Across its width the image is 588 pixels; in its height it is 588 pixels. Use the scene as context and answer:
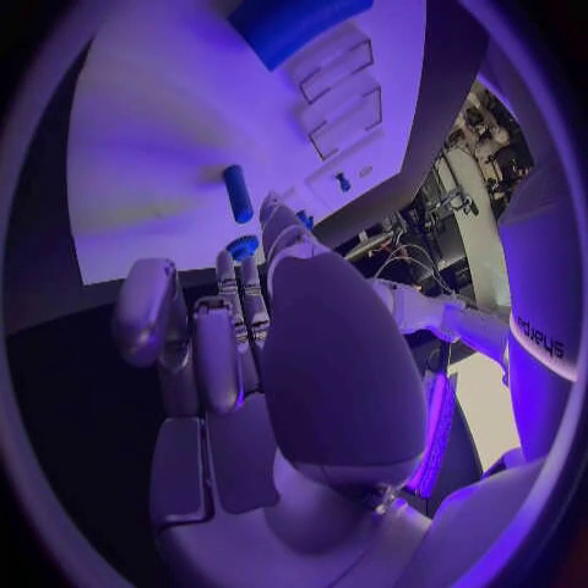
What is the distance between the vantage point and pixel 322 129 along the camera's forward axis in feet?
0.35

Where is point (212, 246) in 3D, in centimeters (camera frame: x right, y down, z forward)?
(-12.0, -5.9, 23.6)

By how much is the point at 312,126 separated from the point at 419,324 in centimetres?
50.1

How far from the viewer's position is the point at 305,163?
6.30 inches

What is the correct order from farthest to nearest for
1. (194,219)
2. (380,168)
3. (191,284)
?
(191,284)
(380,168)
(194,219)

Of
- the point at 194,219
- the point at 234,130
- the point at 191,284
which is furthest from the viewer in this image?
the point at 191,284

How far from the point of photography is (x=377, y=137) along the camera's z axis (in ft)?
0.49

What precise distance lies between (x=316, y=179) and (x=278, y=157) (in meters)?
0.07

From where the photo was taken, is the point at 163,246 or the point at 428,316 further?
the point at 428,316

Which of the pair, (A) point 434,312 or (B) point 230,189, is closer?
(B) point 230,189

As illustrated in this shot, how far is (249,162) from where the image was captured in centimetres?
12.7

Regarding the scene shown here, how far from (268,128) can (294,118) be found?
22 millimetres

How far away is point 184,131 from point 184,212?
0.251 ft

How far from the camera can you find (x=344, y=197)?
0.913 feet

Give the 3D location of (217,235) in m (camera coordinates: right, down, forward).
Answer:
(-0.102, -0.066, 0.216)

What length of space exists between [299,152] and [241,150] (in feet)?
0.20

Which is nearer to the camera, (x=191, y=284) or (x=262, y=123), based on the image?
(x=262, y=123)

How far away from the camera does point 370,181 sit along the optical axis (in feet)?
0.83

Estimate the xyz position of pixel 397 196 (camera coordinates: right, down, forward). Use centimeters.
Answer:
(32.7, -23.6, 40.4)

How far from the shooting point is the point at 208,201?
0.14 meters

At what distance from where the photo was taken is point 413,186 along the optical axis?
0.37 m

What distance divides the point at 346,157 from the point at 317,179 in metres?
0.04

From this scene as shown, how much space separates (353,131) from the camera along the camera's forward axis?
11.6cm
